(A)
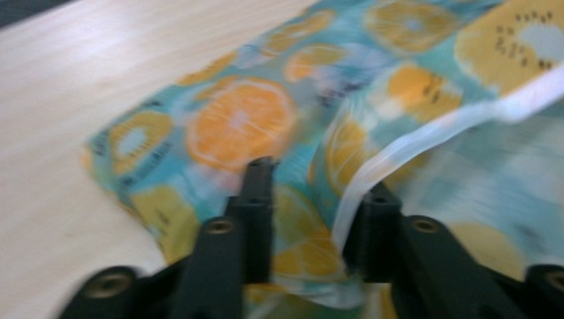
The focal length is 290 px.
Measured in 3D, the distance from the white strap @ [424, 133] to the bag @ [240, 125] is 8.4 centimetres.
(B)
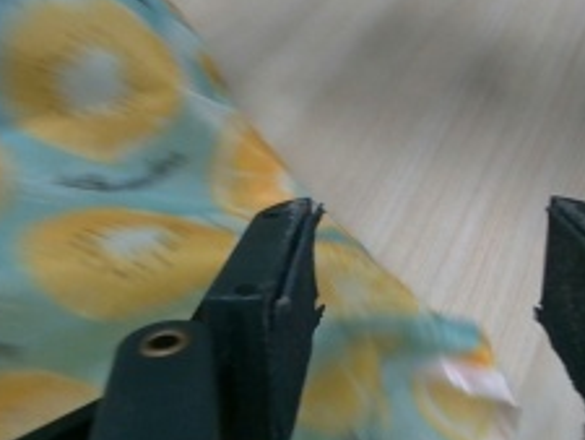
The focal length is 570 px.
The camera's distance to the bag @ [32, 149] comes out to 19.5 centimetres.
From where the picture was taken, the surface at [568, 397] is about 18.1 centimetres away.
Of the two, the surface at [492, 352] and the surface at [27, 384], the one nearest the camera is the surface at [27, 384].
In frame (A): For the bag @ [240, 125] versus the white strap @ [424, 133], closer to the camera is the white strap.
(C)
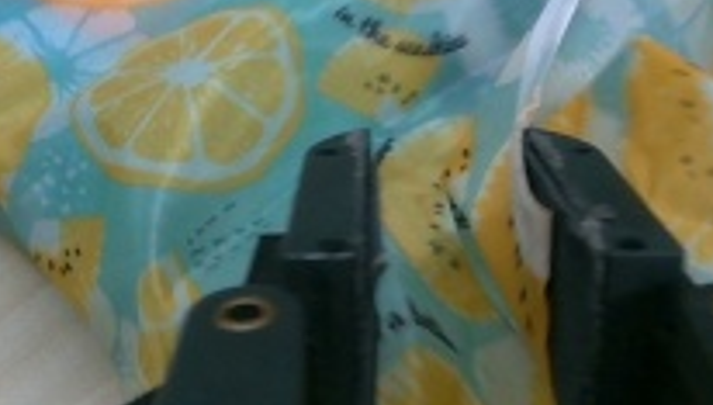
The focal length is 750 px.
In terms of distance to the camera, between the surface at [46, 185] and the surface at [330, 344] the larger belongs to the surface at [46, 185].
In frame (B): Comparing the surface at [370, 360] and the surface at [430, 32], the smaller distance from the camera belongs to the surface at [370, 360].
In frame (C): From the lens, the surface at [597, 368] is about 7.9 centimetres away.
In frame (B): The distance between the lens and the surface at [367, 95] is 24.8 centimetres.
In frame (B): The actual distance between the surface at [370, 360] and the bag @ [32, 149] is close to 12.7 centimetres.
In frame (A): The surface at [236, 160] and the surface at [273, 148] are 1.6 centimetres apart.
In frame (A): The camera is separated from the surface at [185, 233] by 10.7 centimetres.
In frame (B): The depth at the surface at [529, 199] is 22.4 centimetres.
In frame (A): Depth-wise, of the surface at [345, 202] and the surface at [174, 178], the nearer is the surface at [345, 202].
